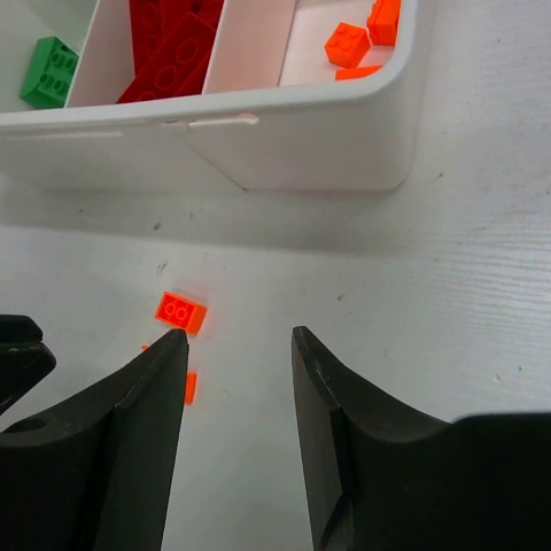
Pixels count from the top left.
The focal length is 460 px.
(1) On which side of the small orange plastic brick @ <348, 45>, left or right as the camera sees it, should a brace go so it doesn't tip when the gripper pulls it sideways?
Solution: Left.
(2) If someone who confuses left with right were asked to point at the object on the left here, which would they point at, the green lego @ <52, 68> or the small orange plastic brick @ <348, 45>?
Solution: The small orange plastic brick.
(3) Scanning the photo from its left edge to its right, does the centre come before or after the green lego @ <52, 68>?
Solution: After.
